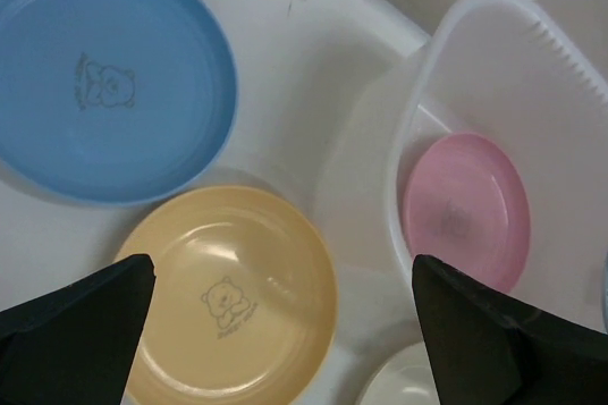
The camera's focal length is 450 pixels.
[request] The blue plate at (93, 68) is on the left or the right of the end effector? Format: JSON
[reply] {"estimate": "left"}
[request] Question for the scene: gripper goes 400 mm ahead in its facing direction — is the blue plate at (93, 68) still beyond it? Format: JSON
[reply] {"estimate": false}
